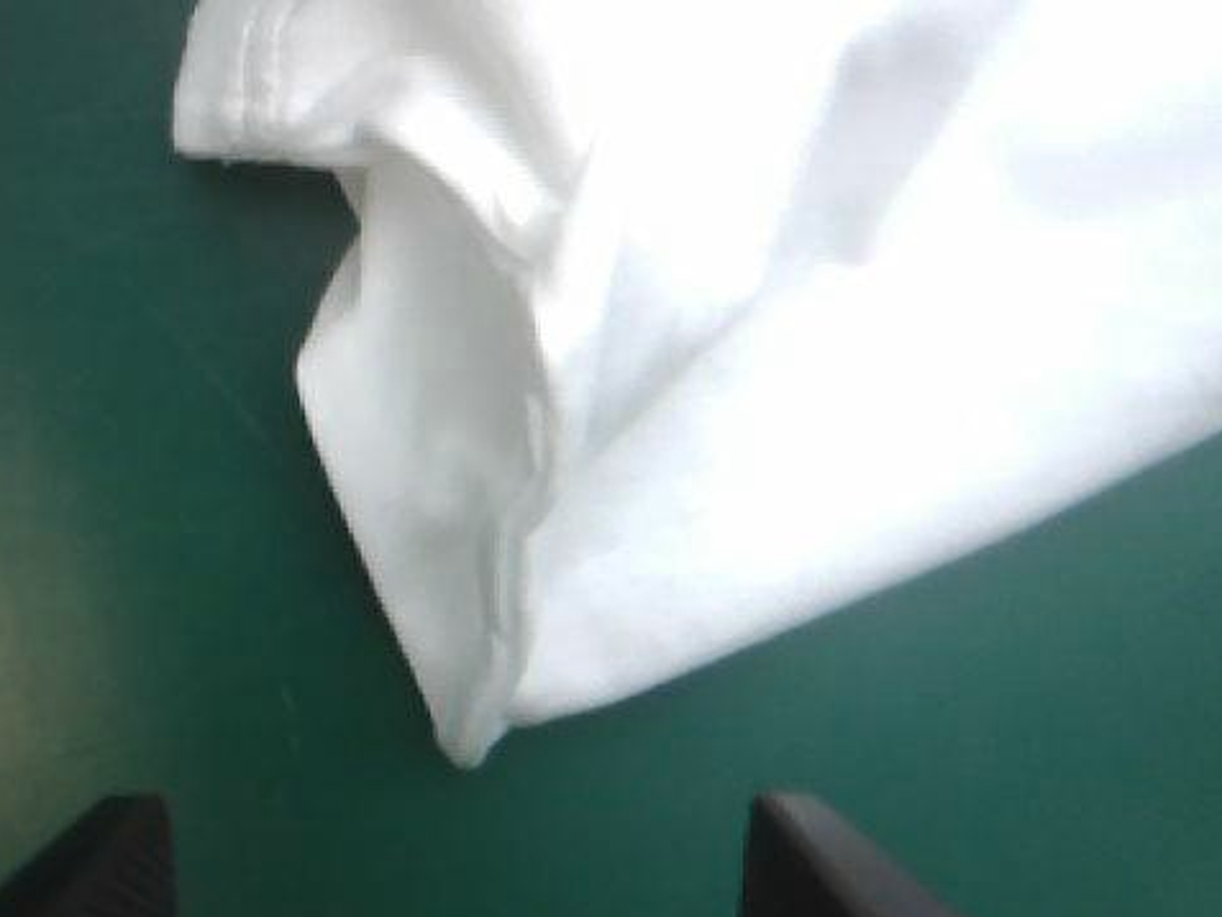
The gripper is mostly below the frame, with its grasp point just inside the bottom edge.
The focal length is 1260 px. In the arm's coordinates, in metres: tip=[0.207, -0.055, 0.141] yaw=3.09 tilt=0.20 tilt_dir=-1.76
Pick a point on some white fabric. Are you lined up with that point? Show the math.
White fabric: pixel (736, 308)
Going straight down, the gripper lands at: (455, 719)
Offset right in the image ≈ 0.032 m
Offset up in the image ≈ 0.054 m
Image right, in the arm's axes = (cos(yaw), sin(yaw)) = (cos(3.09), sin(3.09)) = (-0.999, 0.052)
Image up, in the arm's axes = (-sin(yaw), cos(yaw)) = (-0.052, -0.999)
Move = offset right × image right + offset up × image up = 0.032 × (-0.999, 0.052) + 0.054 × (-0.052, -0.999) = (-0.035, -0.052) m
Target = tip + move = (0.207, -0.055) + (-0.035, -0.052) = (0.172, -0.107) m
Distance to move = √((-0.035)² + (-0.052)²) = 0.063 m
Lined up (within 0.02 m)? 0.063 ≥ 0.02, so no
